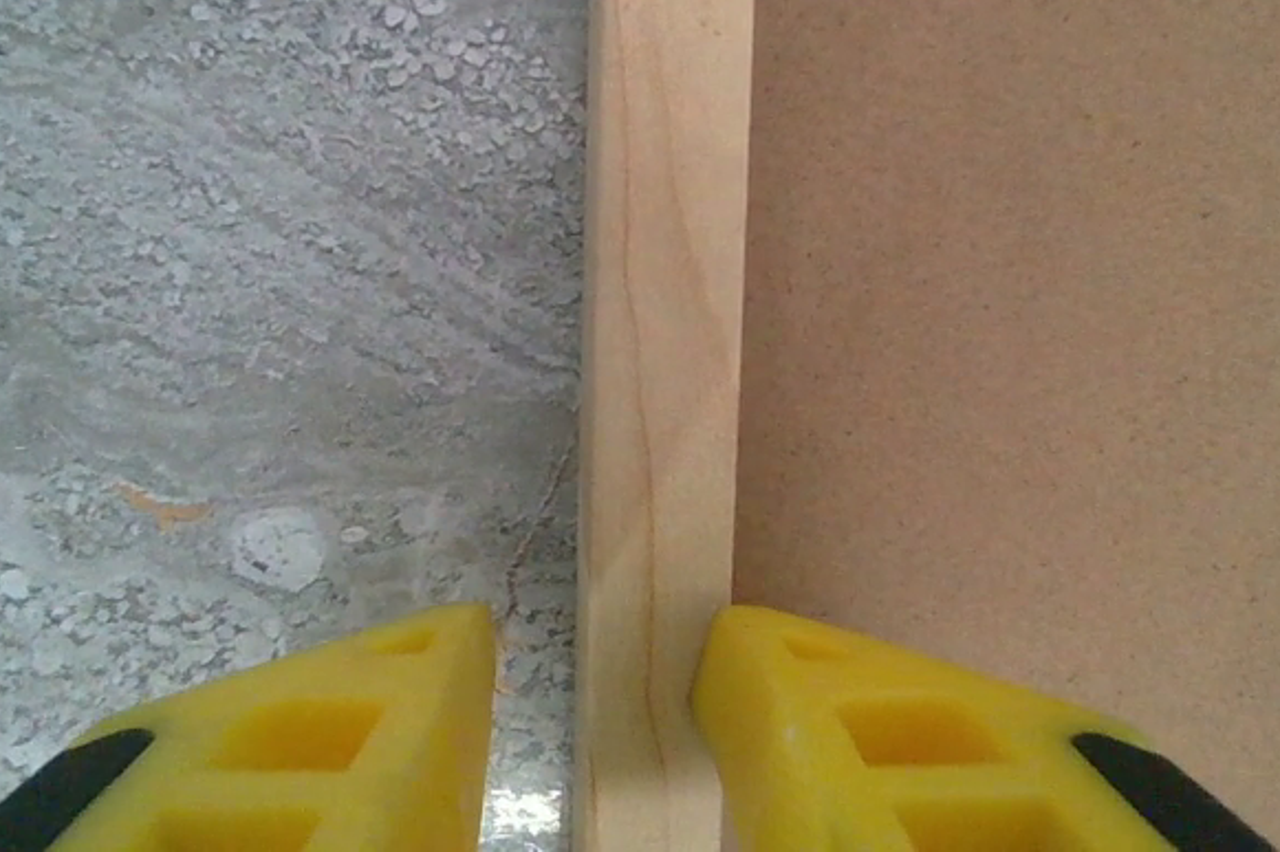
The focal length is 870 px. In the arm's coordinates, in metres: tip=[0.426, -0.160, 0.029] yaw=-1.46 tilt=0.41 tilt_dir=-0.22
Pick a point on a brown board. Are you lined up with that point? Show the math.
Brown board: pixel (1016, 412)
Going straight down, the gripper lands at: (611, 649)
Offset right in the image ≈ 0.052 m
Offset up in the image ≈ 0.023 m
Image right, in the arm's axes = (cos(yaw), sin(yaw)) = (cos(-1.46), sin(-1.46)) = (0.111, -0.994)
Image up, in the arm's axes = (-sin(yaw), cos(yaw)) = (0.994, 0.111)
Move = offset right · image right + offset up · image up = 0.052 · (0.111, -0.994) + 0.023 · (0.994, 0.111) = (0.029, -0.049) m
New position = tip + move = (0.426, -0.160) + (0.029, -0.049) = (0.455, -0.209) m
Distance to move = √(0.029² + (-0.049)²) = 0.057 m
Lined up (within 0.02 m)? 0.057 ≥ 0.02, so no
